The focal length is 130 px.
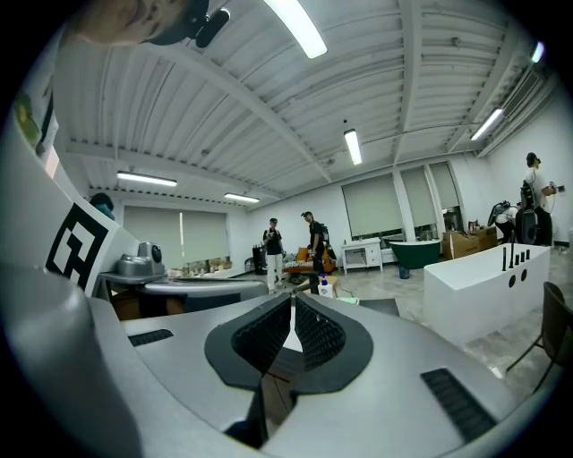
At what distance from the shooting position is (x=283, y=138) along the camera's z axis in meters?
2.068

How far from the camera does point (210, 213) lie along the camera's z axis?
14.537ft

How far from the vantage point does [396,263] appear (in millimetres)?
3096

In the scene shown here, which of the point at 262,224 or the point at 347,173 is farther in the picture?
the point at 262,224

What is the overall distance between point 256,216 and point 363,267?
4203mm

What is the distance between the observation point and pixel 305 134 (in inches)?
80.61

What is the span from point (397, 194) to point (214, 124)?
4.376 meters

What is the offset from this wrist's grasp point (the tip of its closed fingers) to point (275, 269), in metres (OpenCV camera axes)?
(-0.419, 0.987, 3.240)

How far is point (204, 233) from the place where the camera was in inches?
164.35

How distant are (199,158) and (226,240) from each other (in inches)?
132.45

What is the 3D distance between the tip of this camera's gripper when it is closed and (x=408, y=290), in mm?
2659

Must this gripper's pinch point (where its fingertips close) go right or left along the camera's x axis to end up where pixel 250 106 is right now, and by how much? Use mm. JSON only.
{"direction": "left", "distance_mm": 475}

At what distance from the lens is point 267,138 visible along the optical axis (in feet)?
6.600

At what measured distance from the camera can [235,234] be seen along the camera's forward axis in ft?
16.511

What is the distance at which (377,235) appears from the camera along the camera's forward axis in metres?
3.506

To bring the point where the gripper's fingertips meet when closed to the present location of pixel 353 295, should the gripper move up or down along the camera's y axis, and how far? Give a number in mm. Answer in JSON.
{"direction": "down", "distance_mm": 1150}

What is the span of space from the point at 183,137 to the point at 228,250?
411.8cm

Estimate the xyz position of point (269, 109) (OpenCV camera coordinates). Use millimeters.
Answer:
(-289, -1556, 1420)

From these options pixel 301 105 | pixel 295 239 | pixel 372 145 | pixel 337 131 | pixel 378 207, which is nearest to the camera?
pixel 301 105

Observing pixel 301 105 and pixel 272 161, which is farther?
pixel 272 161

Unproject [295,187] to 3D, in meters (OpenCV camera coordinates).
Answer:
(0.098, -1.390, 4.428)

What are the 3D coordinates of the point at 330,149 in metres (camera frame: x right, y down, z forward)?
(0.815, -1.668, 2.569)

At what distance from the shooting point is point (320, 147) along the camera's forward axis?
2.440 meters

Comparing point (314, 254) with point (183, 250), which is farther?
point (183, 250)

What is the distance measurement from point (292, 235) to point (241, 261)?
2.306 m

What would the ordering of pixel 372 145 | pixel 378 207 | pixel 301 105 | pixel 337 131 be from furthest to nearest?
pixel 378 207 → pixel 372 145 → pixel 337 131 → pixel 301 105

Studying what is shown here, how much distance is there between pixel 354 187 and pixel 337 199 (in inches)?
23.73
